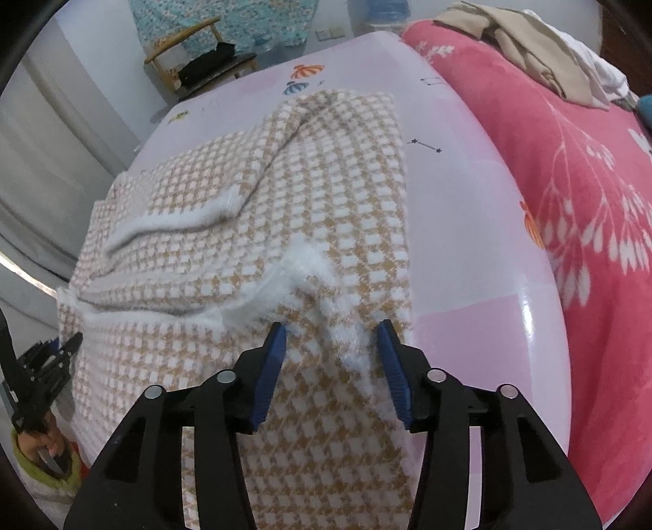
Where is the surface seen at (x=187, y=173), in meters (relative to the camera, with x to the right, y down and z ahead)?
(-0.127, -0.084, 0.184)

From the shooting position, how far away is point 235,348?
0.12 m

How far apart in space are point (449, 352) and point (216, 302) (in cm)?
12.2

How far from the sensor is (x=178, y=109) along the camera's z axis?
0.41 m

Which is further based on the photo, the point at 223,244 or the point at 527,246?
the point at 223,244

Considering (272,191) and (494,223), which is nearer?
(494,223)

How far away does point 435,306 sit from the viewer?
120mm

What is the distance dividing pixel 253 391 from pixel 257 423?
11 mm

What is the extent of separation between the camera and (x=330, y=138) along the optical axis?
0.17 metres

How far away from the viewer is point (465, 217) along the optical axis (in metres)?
0.14

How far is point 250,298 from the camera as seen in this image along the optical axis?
115mm

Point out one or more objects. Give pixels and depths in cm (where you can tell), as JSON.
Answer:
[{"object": "red flowered blanket", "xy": [591, 204]}, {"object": "sweater", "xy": [326, 184], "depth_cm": 14.9}]

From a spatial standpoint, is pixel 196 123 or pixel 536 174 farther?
pixel 196 123

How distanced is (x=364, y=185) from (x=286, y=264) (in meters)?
0.07

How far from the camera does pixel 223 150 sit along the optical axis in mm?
187

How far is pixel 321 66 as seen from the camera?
314 millimetres

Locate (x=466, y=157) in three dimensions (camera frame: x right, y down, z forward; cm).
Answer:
(9.8, -8.1, 15.2)

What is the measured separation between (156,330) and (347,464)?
139 mm
